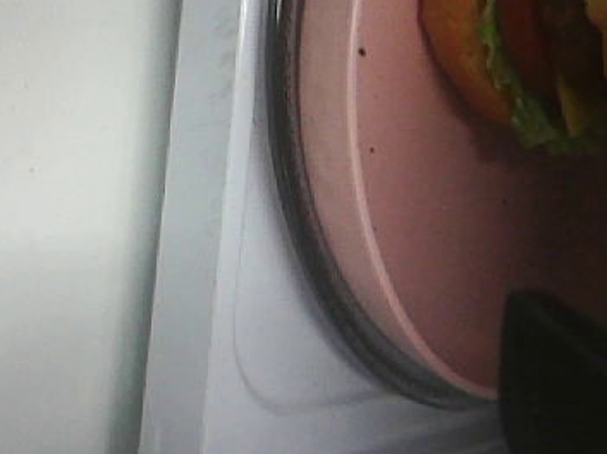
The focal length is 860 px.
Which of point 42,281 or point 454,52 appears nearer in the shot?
point 42,281

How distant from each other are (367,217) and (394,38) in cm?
7.8

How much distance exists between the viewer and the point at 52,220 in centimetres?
24.1

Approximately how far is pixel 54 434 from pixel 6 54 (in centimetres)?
11.1

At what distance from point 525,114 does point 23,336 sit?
0.564 feet

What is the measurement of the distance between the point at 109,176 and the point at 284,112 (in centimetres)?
5.7

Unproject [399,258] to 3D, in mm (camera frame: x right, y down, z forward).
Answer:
(32, 10, 295)

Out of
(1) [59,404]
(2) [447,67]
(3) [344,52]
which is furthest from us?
(2) [447,67]

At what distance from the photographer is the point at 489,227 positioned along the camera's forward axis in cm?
33.1

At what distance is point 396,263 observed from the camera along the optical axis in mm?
293

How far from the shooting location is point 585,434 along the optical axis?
4.11 inches

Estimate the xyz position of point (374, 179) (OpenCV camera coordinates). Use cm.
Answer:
(2.3, -1.6, 28.4)

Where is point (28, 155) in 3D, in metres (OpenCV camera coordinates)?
(-0.076, -0.019, 0.232)

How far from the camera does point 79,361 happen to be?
25.6cm

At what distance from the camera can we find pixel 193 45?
23.6cm

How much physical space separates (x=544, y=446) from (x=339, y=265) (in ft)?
0.467

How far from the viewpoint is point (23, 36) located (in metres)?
0.225

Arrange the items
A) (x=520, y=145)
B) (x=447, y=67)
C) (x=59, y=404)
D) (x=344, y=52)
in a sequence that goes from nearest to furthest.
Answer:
(x=344, y=52) → (x=59, y=404) → (x=447, y=67) → (x=520, y=145)

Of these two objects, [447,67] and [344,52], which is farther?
[447,67]

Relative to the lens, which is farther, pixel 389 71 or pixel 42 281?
pixel 389 71

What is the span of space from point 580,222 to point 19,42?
0.770 ft

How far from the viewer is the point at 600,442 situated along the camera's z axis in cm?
10.2

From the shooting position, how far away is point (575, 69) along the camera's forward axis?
27.0 cm
